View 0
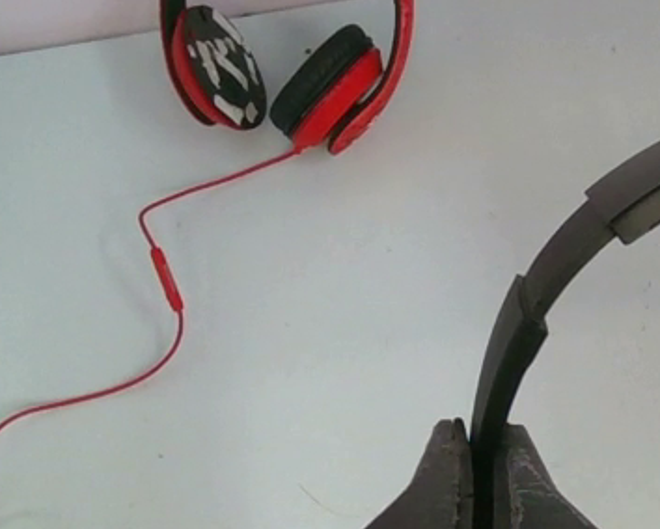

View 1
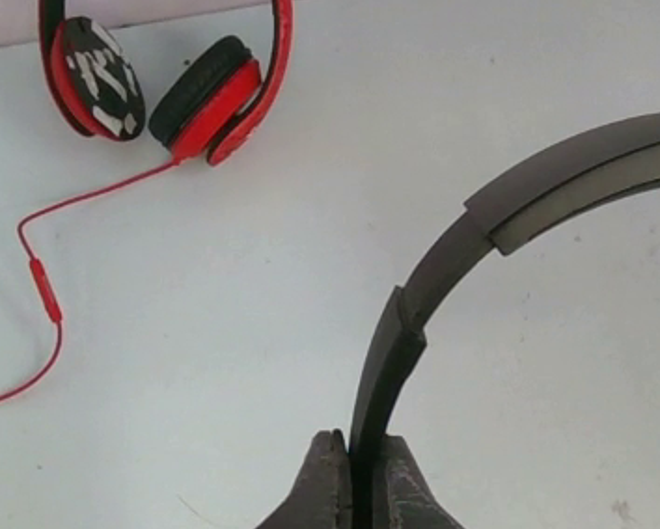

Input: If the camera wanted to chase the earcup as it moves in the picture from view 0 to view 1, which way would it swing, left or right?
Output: left
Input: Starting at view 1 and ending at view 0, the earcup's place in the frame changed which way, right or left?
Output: right
